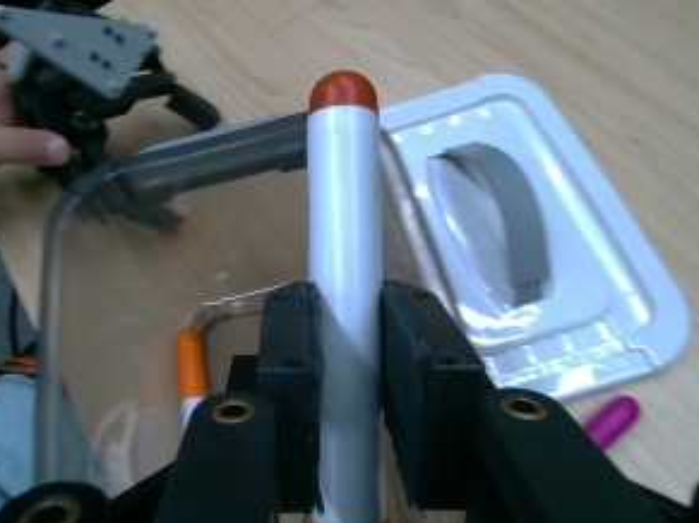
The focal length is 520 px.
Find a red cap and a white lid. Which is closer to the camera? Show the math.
Red cap: at (342, 92), depth ≈ 10.6 cm
White lid: at (565, 229), depth ≈ 33.2 cm
Depths: 10.6 < 33.2
Answer: red cap
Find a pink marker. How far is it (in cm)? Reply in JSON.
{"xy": [613, 421], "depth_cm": 27.5}
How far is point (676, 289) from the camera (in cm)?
30.4
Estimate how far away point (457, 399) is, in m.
0.073
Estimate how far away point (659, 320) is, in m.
0.298
